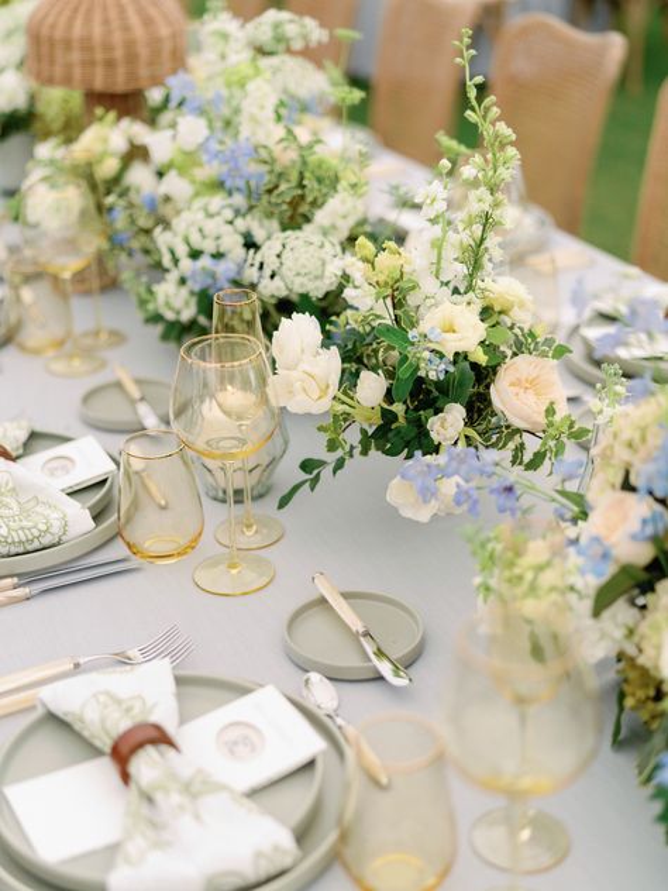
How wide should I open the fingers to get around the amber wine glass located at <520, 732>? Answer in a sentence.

Edge to edge, the amber wine glass located at <520, 732> spans 0.11 metres.

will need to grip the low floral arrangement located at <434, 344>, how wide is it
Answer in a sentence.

The low floral arrangement located at <434, 344> is roughly 0.28 metres across.

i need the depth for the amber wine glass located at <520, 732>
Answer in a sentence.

The amber wine glass located at <520, 732> has a depth from the camera of 1.35 metres.

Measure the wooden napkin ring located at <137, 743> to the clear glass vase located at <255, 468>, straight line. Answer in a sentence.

distance from the wooden napkin ring located at <137, 743> to the clear glass vase located at <255, 468> is roughly 0.51 metres

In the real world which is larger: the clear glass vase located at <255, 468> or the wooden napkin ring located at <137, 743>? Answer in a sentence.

Size-wise, of the clear glass vase located at <255, 468> and the wooden napkin ring located at <137, 743>, the bigger one is the clear glass vase.

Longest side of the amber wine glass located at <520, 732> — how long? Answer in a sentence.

Judging from the image, the amber wine glass located at <520, 732> is about 0.21 metres long.

